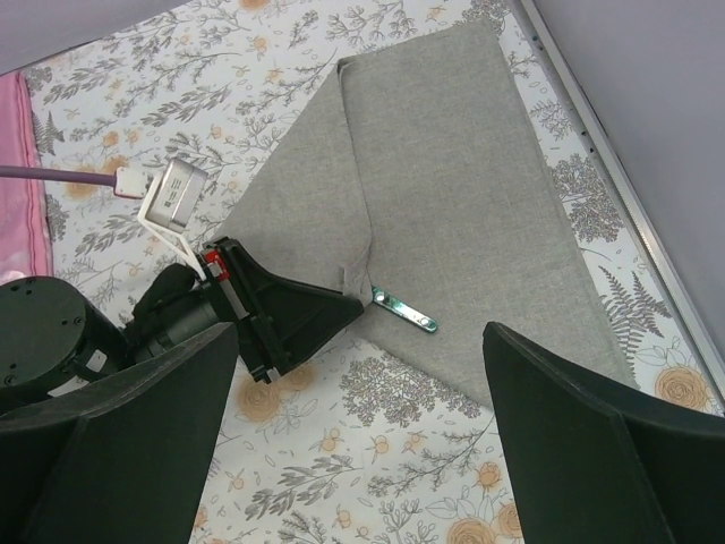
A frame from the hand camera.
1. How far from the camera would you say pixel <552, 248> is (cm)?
Roughly 40 cm
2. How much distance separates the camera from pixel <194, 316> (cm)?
Roughly 29 cm
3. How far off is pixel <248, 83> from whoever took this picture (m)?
Roughly 0.49 m
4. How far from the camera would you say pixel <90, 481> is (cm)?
Roughly 7 cm
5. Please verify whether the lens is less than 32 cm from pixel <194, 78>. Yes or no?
No
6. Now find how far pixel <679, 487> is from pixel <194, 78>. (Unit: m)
Roughly 0.56 m
